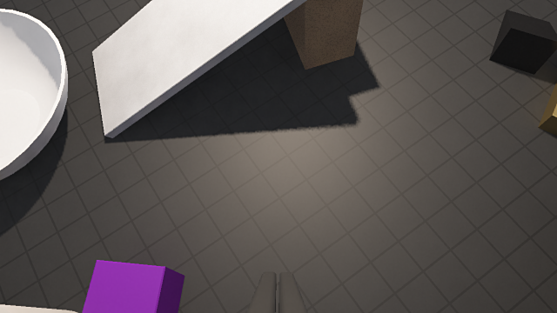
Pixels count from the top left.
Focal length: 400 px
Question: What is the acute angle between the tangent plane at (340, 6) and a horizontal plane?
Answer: approx. 90 degrees

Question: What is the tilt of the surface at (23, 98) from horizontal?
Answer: approx. 0 degrees

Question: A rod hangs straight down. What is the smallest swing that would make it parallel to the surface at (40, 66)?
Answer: approx. 47 degrees

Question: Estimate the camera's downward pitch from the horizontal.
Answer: approx. 66 degrees

